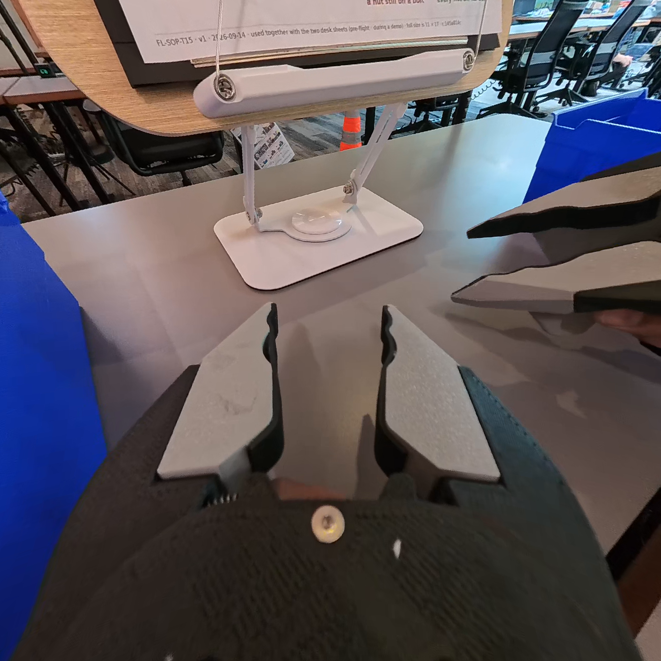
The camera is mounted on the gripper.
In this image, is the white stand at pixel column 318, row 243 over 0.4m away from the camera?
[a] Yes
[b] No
[b] No
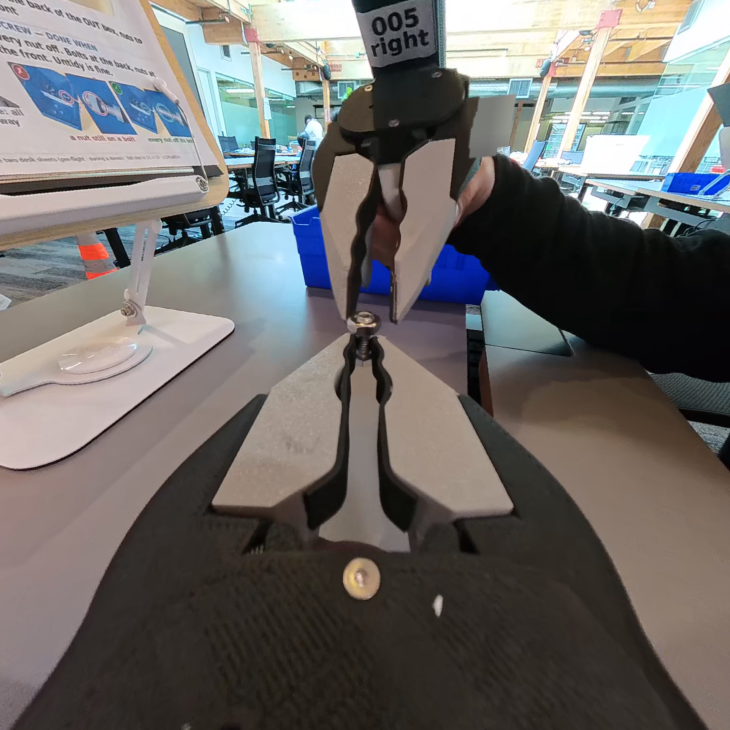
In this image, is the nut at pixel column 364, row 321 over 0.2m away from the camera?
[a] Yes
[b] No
[b] No
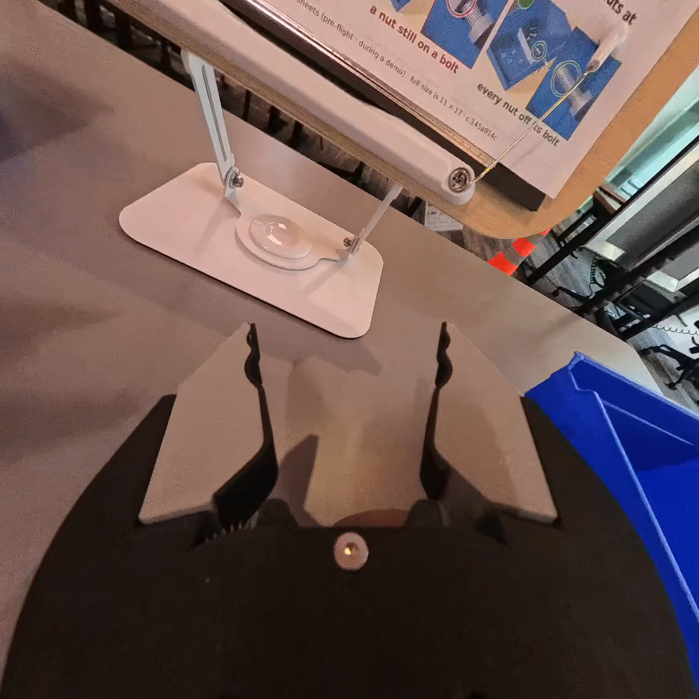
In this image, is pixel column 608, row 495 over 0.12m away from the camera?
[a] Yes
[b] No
[b] No
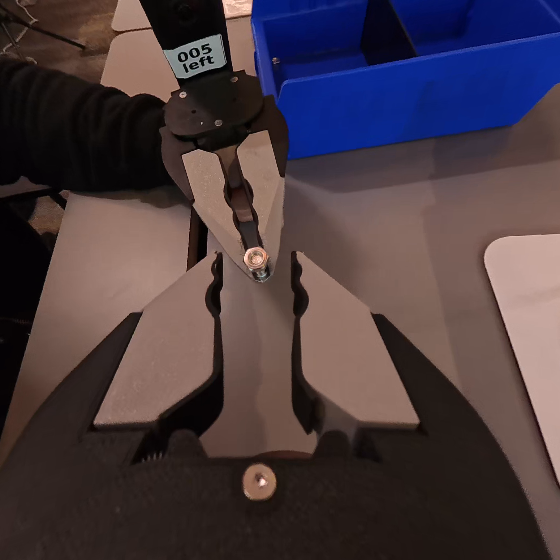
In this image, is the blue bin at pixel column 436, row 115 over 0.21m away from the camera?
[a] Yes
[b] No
[a] Yes
